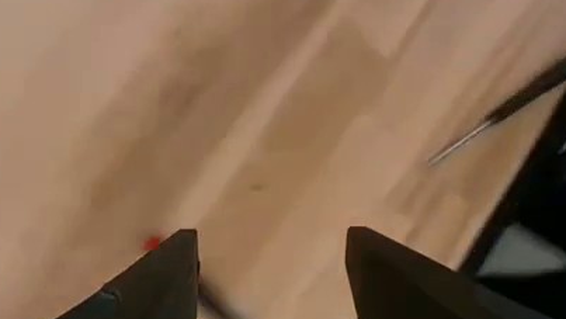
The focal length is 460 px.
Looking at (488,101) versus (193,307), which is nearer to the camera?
(193,307)

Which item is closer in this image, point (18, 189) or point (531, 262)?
point (18, 189)

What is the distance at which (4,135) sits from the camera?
0.221m

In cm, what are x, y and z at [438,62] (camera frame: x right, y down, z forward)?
(10.5, -6.6, 32.6)

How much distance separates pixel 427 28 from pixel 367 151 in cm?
9.2

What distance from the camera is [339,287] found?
1.026 feet

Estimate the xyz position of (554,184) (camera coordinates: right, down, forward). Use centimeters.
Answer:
(20.6, 2.0, 37.3)

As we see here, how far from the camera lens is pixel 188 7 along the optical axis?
25.4 centimetres

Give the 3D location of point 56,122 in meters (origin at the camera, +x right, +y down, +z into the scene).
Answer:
(-0.121, -0.020, 0.231)

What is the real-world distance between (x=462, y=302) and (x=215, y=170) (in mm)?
210

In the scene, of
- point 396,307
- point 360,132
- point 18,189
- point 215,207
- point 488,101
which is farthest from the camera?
point 488,101

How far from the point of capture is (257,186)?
281mm

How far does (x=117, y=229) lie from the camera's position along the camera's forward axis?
250mm

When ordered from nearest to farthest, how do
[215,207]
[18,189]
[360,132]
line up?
[18,189] → [215,207] → [360,132]

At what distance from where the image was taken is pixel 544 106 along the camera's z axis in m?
0.369

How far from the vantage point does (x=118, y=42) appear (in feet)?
0.787

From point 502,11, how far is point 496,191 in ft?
0.427

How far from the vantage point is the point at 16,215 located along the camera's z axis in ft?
0.744

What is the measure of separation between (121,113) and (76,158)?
0.035m

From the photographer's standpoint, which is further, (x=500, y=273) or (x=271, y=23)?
(x=500, y=273)

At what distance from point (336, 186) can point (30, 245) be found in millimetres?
188

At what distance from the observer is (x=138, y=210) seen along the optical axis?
25.3cm
